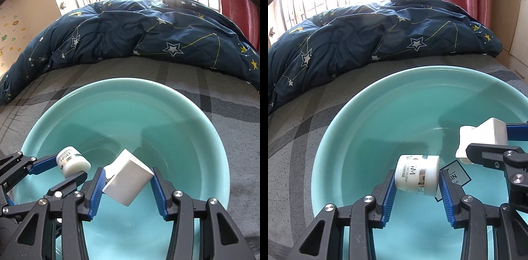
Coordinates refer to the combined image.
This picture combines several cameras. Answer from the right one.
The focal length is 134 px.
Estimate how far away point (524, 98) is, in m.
0.131
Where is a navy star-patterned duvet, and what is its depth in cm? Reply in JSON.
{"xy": [350, 39], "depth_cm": 27.7}
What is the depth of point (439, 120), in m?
0.208
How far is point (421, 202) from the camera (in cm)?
16.3
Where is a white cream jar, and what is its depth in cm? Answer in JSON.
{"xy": [418, 175], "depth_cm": 10.3}
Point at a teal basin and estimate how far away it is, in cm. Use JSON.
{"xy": [380, 93], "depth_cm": 15.8}
